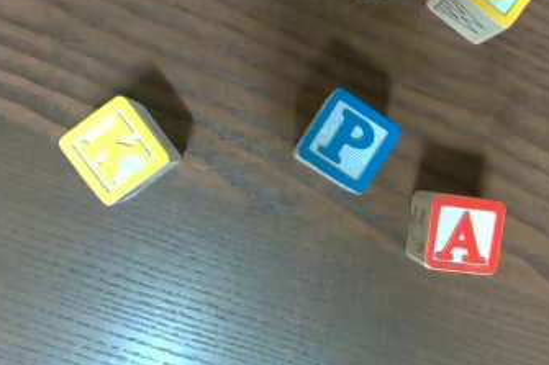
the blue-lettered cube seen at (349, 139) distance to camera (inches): 7.9
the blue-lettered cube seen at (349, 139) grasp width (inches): 1.2
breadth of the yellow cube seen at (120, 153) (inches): 1.3
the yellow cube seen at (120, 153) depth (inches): 7.7
